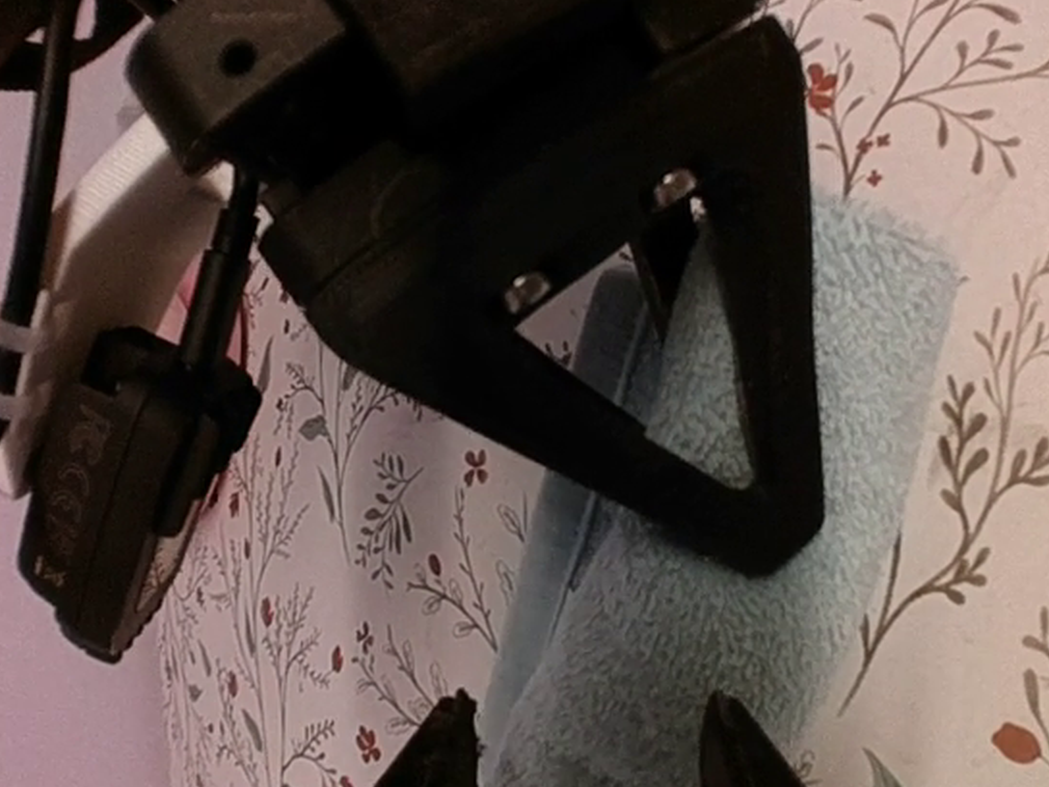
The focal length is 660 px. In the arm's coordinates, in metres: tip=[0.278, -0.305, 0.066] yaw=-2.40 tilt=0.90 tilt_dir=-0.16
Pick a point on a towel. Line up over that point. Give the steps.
Towel: pixel (589, 730)
Going straight down, the gripper lands at: (652, 702)
Offset right in the picture ≈ -0.012 m
Offset up in the picture ≈ -0.006 m
Picture right, in the arm's axes = (cos(yaw), sin(yaw)) = (cos(-2.40), sin(-2.40)) = (-0.737, -0.675)
Picture up, in the arm's axes = (-sin(yaw), cos(yaw)) = (0.675, -0.737)
Move = offset right × picture right + offset up × picture up = -0.012 × (-0.737, -0.675) + (-0.006) × (0.675, -0.737) = (0.005, 0.013) m
New position = tip + move = (0.278, -0.305) + (0.005, 0.013) = (0.283, -0.292) m
Length of the move = √(0.005² + 0.013²) = 0.014 m
Lined up before moving (within 0.02 m)? 0.014 < 0.02, so yes
